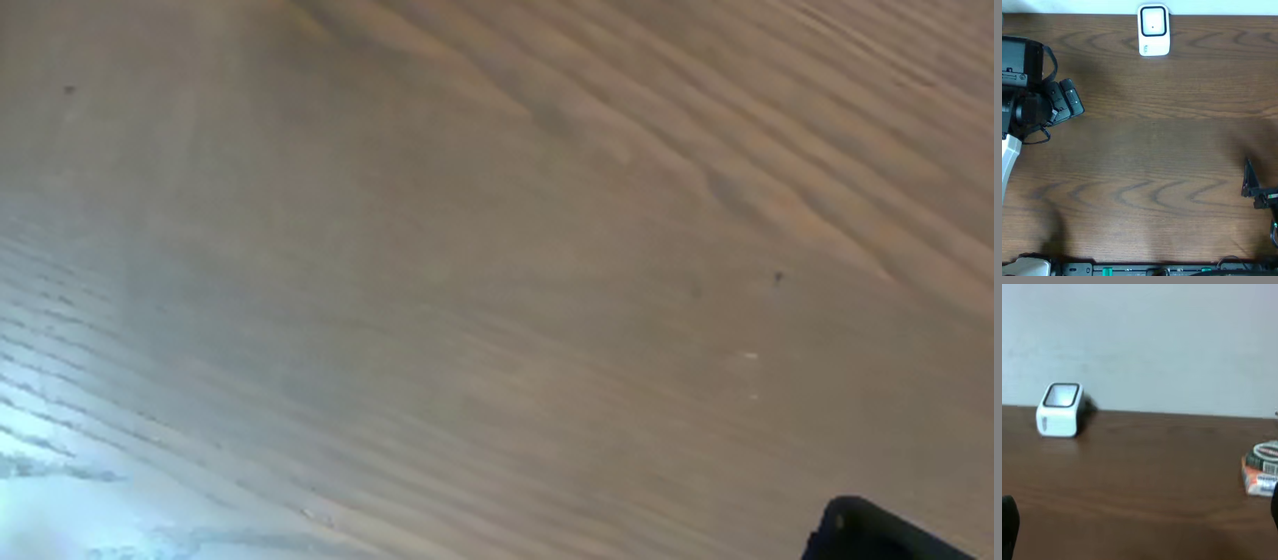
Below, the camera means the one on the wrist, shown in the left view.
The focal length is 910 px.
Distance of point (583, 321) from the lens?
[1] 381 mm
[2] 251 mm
1
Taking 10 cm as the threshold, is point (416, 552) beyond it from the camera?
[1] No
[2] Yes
2
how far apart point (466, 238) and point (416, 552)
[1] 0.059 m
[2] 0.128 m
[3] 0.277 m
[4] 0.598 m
2
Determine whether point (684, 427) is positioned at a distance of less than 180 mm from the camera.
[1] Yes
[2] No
2
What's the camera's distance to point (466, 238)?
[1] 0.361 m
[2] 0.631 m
1
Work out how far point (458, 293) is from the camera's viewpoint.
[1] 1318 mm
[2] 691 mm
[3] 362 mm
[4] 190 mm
3
